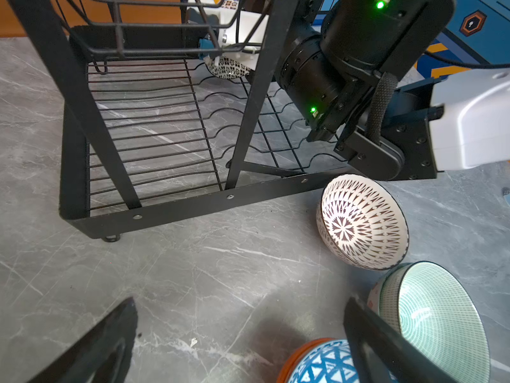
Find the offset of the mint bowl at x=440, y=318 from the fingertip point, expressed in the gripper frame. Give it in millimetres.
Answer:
230 to the right, then 148 down, then 92 forward
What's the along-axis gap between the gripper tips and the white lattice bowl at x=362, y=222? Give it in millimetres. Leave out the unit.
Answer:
187
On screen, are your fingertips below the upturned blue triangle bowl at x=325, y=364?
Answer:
no
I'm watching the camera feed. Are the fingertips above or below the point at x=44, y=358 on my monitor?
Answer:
above
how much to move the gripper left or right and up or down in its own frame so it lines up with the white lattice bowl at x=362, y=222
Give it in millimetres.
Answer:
174 to the right, then 89 down
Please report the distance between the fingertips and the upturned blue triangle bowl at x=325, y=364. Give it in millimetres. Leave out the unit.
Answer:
170
